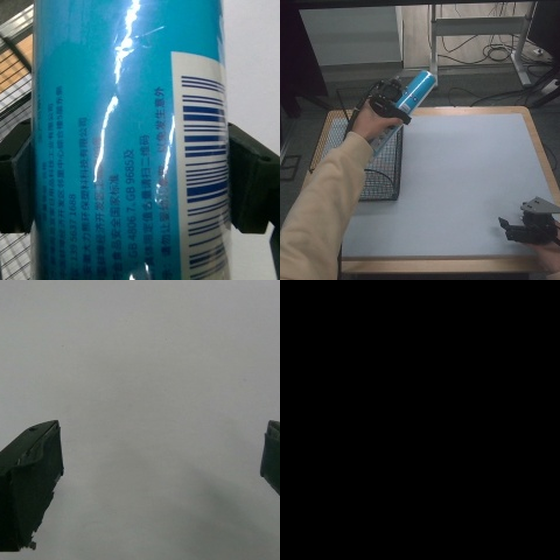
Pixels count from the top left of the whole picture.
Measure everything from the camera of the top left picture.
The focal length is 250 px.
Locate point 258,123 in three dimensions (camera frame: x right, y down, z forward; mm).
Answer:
(125, -18, 288)

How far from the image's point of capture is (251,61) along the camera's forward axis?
1.004ft

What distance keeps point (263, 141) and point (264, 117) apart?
28 mm

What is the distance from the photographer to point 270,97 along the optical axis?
29.6cm

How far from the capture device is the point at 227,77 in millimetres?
300

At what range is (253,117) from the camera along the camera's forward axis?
0.289 meters

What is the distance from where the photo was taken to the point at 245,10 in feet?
1.053

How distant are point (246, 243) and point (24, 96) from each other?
0.278 m

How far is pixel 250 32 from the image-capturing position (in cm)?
31.5

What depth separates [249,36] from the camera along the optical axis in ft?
1.029

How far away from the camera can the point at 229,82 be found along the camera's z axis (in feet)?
0.980

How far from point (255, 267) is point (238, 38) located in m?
0.248

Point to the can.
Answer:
[123, 140]

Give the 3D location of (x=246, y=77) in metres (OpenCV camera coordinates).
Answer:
(0.118, -0.070, 0.301)
